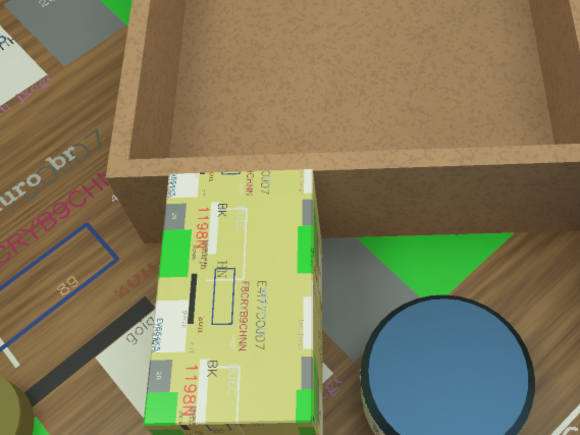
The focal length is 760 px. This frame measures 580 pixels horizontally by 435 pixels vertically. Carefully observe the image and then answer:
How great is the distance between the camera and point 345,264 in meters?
0.440

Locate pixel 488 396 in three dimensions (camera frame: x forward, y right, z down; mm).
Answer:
(361, 95, 86)

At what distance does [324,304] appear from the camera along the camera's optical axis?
0.430m

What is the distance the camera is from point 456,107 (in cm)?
48.2

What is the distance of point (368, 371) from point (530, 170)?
0.129m

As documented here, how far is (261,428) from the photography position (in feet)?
1.075

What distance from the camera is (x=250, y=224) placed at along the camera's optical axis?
365mm

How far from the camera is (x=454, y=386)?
36.5cm

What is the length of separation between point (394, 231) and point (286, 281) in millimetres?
113

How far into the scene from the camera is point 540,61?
49.1 cm

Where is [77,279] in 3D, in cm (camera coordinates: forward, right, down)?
(45.2, -12.4, 3.6)

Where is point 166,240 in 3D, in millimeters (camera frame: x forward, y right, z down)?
(365, -58, 11)

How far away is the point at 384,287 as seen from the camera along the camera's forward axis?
431 millimetres

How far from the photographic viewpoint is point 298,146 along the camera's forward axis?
0.479 meters

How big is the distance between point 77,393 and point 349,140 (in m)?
0.217
